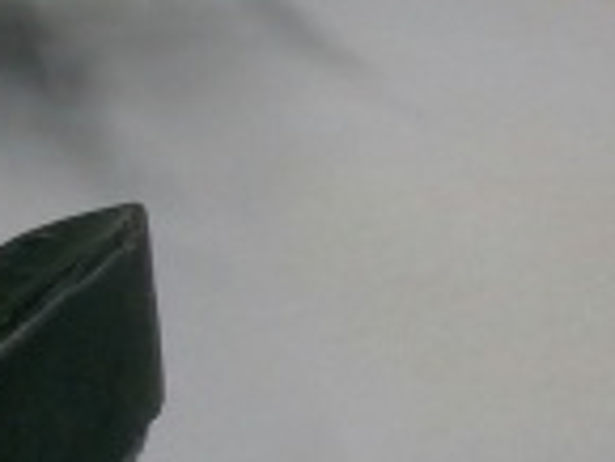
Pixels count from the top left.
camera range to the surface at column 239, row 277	10.8 inches
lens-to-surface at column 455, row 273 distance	10.3 inches
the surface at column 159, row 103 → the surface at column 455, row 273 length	6.0 inches
